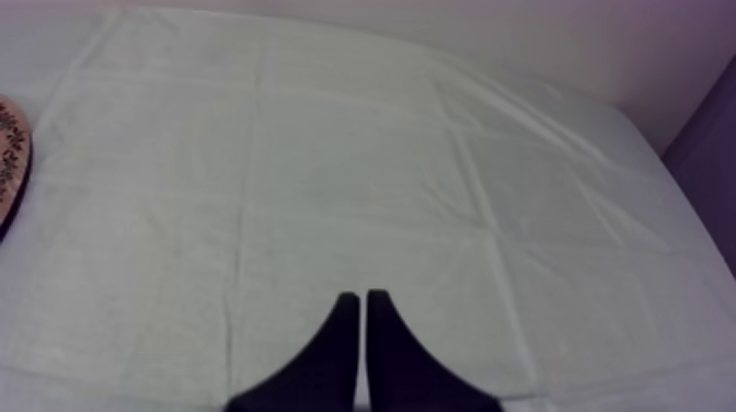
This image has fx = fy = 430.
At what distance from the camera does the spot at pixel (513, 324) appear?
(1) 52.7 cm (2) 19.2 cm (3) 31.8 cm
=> (3) 31.8 cm
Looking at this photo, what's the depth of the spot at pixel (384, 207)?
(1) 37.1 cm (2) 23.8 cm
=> (1) 37.1 cm
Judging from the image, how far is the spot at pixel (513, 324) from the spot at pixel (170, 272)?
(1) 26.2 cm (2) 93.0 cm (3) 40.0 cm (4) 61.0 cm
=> (1) 26.2 cm
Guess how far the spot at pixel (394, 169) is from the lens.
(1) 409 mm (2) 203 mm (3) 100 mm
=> (1) 409 mm
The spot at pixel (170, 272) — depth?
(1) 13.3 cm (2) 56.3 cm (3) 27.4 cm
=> (3) 27.4 cm
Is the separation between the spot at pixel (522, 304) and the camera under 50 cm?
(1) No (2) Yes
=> (2) Yes
